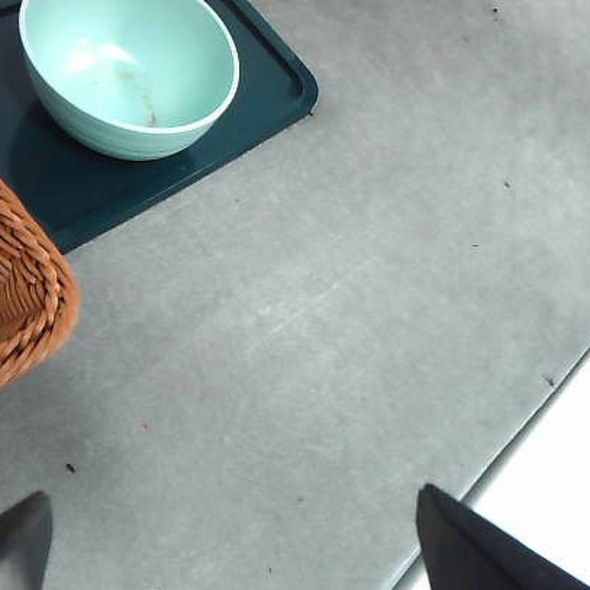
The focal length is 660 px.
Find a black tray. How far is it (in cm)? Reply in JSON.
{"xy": [79, 192], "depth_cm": 38.0}
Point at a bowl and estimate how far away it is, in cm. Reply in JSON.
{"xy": [136, 76], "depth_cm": 42.3}
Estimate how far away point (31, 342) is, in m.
0.274
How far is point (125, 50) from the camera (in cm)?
42.3
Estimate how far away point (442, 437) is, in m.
0.400
